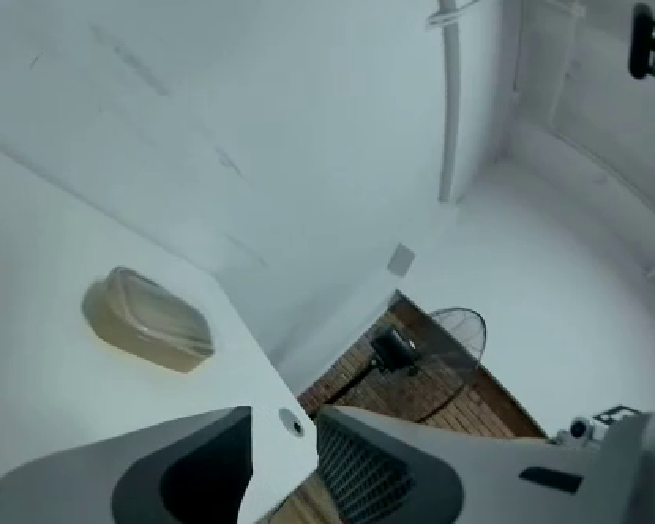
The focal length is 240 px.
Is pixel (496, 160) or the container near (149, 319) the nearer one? container near (149, 319)
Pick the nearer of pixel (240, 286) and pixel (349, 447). pixel (349, 447)
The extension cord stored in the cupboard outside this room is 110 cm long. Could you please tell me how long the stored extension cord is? 110 cm
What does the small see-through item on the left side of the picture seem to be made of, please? Clear plastic, it seems
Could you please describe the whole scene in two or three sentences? A tilted, wide-angle view shows a white table against a scuffed white wall, with a clear-lidded container resting on the table. Beyond the table's corner, a black fan stands on a brown floor in a mostly white room. Parts of a gripper, with a dark textured pad, reach in along the bottom edge.
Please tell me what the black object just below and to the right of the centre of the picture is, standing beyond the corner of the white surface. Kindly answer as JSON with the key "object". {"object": "fan"}
